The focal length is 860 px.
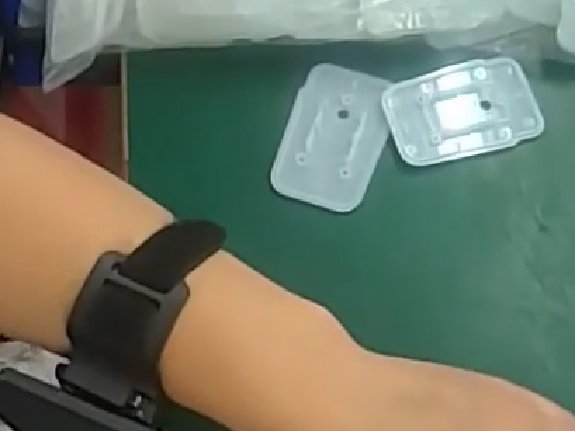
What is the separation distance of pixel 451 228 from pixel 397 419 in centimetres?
11.2

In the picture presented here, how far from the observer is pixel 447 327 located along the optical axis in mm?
366

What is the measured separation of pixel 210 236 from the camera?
0.33m

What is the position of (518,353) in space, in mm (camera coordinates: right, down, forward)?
(96, 57, 358)

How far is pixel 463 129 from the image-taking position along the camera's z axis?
386 millimetres

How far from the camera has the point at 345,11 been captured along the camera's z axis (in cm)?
38.3

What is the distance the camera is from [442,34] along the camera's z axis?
390mm

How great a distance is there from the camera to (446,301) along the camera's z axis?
368 mm

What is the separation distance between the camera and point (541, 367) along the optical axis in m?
0.35

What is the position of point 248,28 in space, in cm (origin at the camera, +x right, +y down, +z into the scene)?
(-1.8, -8.6, 38.7)

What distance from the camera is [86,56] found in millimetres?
388

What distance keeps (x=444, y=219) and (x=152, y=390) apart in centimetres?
14.5

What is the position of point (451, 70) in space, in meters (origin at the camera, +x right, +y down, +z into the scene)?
(0.077, -0.068, 0.392)

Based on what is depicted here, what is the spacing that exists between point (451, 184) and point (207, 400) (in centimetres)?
14.9

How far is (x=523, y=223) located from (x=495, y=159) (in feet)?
0.11

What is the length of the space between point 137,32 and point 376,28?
109 millimetres

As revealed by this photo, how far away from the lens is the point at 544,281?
36.4 centimetres
